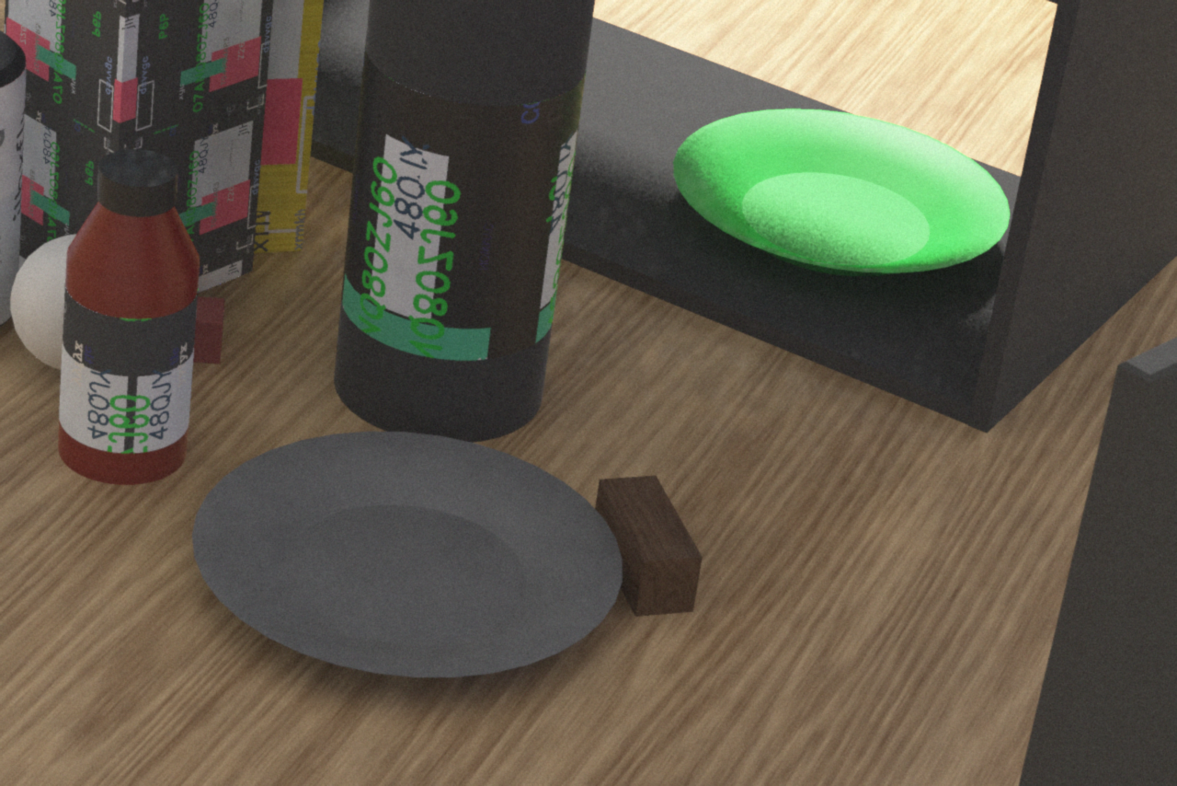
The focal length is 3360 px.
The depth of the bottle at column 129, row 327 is 1.3m.
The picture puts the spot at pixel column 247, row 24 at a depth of 1.4m.
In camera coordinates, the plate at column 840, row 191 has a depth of 1.6m.
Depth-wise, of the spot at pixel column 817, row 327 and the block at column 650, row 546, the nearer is the block at column 650, row 546.
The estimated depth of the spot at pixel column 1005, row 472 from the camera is 1.4m.
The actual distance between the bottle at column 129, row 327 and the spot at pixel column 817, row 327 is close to 0.3m.
